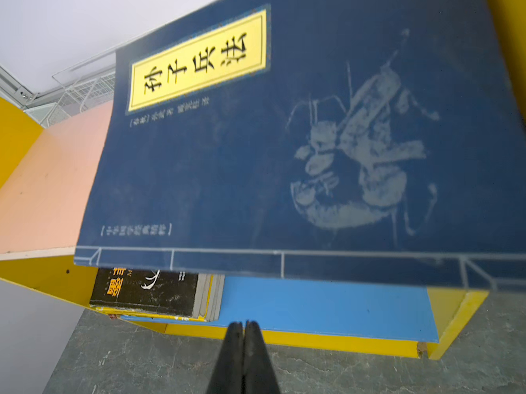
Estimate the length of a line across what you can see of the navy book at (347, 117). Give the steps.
Real size ≈ 18.9 cm
Edge pixels: (113, 105), (523, 126)
Size in the image = √((523 − 113)² + (126 − 105)²) = 411 px
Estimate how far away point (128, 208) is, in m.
0.139
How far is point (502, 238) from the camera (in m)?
0.067
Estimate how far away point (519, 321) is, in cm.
36.8
